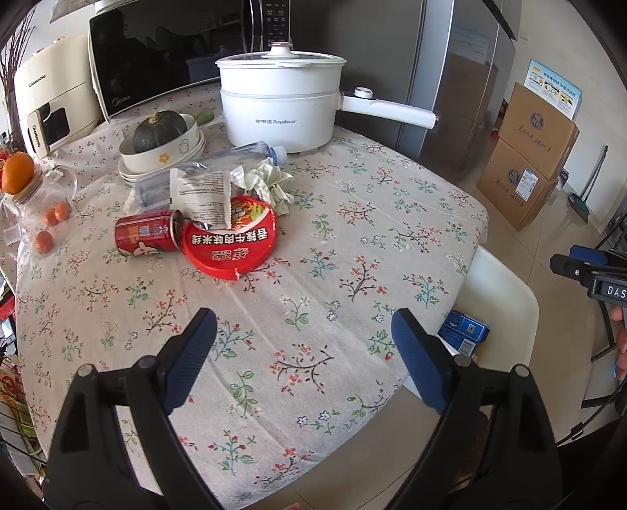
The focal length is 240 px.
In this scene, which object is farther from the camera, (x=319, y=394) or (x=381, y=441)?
(x=381, y=441)

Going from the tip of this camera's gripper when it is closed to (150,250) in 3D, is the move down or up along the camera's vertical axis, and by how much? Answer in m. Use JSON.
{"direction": "up", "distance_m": 0.031}

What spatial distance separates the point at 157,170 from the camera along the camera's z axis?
312 mm

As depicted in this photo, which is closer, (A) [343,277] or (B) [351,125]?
(A) [343,277]

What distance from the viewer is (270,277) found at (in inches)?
9.92

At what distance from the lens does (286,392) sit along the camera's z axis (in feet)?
0.586

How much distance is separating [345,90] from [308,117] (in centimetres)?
36.1

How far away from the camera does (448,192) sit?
0.371m

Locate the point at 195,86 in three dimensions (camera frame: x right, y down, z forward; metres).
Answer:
(-0.250, -0.371, 0.426)

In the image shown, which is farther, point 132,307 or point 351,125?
point 351,125

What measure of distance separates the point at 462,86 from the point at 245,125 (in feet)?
1.833

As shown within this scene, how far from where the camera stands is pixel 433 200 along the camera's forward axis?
13.81 inches

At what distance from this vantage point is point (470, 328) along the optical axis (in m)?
0.401

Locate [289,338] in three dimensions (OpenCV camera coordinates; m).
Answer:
(-0.013, 0.084, 0.211)

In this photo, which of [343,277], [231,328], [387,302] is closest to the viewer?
[231,328]

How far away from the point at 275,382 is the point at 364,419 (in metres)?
0.088

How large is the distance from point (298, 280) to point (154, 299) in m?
0.162

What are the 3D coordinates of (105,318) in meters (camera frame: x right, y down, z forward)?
(-0.230, 0.083, 0.200)

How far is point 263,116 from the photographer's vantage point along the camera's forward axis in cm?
33.8

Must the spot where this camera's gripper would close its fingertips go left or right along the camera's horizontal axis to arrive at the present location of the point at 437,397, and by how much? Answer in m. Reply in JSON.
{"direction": "right", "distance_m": 0.044}

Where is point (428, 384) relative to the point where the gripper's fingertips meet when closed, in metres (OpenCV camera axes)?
(0.044, 0.013, -0.065)

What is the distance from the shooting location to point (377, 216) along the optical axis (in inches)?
12.56

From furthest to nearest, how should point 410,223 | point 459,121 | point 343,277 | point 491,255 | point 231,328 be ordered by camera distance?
point 459,121
point 491,255
point 410,223
point 343,277
point 231,328

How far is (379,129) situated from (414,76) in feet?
0.622

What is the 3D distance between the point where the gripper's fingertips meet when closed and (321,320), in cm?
10.0

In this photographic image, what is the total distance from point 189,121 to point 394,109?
15.01 inches

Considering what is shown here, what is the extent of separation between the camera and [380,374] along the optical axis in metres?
0.187
